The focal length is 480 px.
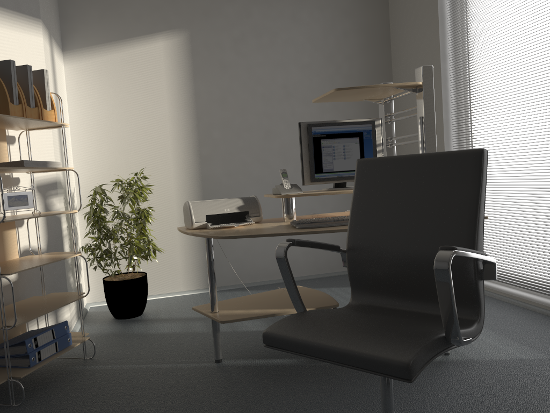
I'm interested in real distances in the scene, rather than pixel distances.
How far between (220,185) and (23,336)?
7.03 ft

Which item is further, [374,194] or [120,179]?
[120,179]

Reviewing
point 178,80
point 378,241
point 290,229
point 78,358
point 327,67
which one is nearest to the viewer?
point 378,241

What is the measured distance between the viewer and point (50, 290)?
122 inches

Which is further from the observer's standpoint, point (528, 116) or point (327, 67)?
point (327, 67)

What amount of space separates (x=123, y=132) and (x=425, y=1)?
281cm

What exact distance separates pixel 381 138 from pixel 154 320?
6.82 ft

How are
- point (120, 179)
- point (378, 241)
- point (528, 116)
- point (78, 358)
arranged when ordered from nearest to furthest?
point (378, 241) < point (78, 358) < point (528, 116) < point (120, 179)

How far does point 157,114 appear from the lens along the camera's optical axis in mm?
4145

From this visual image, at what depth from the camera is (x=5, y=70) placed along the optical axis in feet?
7.88

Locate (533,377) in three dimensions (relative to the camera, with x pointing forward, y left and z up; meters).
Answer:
(2.18, -1.18, -0.78)

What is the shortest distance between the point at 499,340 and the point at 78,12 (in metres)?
3.94

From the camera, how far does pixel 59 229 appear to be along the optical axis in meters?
3.23

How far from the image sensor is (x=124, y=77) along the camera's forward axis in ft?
13.3

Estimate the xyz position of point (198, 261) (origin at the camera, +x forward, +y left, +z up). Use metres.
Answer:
(4.29, 0.68, -0.49)

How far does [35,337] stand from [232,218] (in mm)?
1202

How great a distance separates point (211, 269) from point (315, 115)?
2383mm

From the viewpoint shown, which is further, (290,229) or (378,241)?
(290,229)

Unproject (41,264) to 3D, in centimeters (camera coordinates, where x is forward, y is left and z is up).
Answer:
(245, 121, -30)

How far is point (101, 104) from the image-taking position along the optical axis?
4027mm

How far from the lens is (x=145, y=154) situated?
4135 mm

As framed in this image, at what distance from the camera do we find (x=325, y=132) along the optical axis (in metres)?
2.84

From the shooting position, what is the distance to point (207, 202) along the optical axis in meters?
2.74
